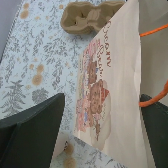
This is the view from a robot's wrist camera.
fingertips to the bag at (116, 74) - 2in
